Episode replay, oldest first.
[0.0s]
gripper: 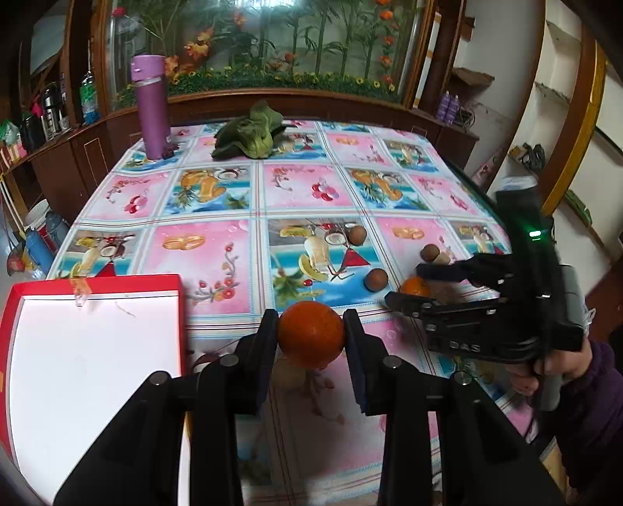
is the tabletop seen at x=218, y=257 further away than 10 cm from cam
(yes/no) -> Yes
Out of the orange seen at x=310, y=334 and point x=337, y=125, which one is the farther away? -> point x=337, y=125
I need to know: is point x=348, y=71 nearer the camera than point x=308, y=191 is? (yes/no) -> No
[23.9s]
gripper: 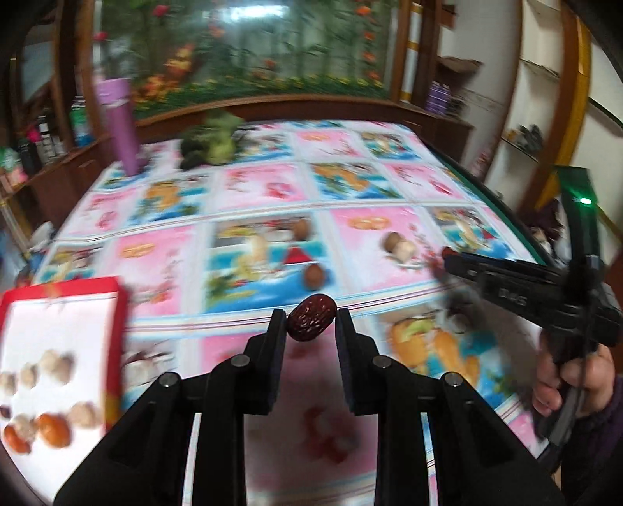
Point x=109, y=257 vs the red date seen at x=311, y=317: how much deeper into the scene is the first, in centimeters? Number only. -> 11.3
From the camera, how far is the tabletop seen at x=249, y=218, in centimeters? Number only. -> 27.9
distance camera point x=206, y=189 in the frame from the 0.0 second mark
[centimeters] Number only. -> 32.1
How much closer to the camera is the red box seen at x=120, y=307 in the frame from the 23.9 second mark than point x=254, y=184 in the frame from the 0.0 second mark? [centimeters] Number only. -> 17.5
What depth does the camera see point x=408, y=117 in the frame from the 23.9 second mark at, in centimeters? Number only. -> 119.7
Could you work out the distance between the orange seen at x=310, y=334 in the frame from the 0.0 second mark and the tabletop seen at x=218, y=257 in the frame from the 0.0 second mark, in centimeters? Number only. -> 17.5
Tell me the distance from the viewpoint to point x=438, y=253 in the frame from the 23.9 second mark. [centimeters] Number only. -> 25.5
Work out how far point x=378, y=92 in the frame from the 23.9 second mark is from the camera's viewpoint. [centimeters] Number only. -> 114.2
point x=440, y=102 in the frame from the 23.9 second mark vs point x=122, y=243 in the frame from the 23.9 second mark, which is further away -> point x=440, y=102 in the frame from the 23.9 second mark
